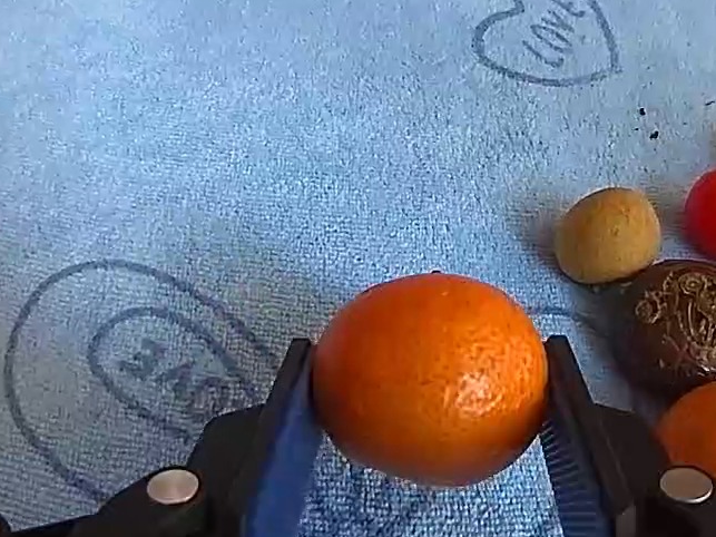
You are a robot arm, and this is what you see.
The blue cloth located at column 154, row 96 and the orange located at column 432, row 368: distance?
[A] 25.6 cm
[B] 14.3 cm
B
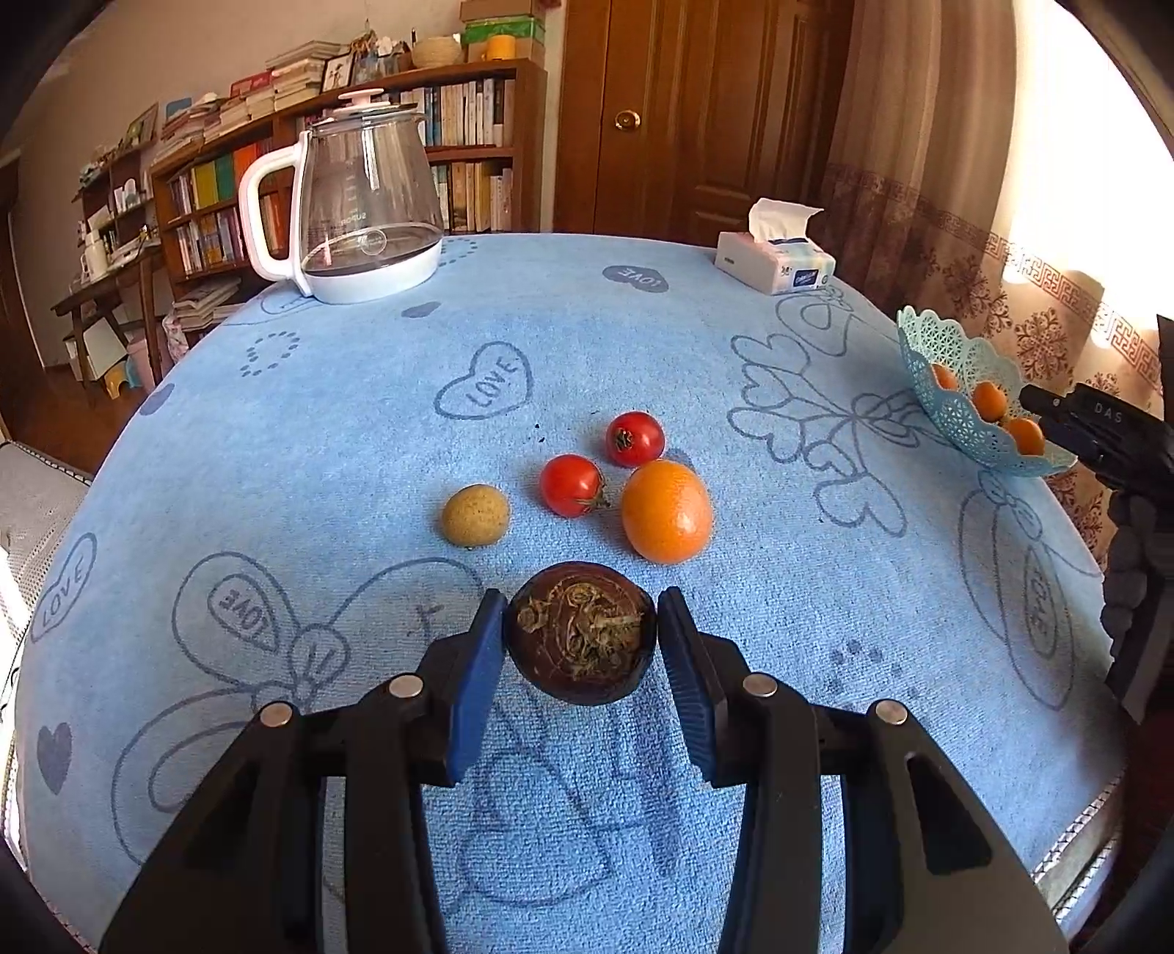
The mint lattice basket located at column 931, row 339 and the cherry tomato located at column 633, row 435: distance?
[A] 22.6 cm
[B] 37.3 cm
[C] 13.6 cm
B
